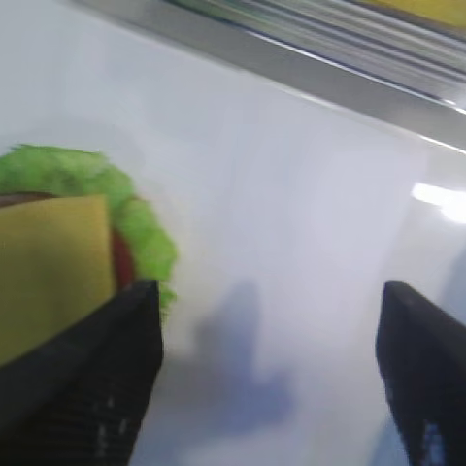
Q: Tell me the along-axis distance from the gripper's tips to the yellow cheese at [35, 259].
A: 7 cm
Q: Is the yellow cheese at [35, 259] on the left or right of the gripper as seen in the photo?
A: left
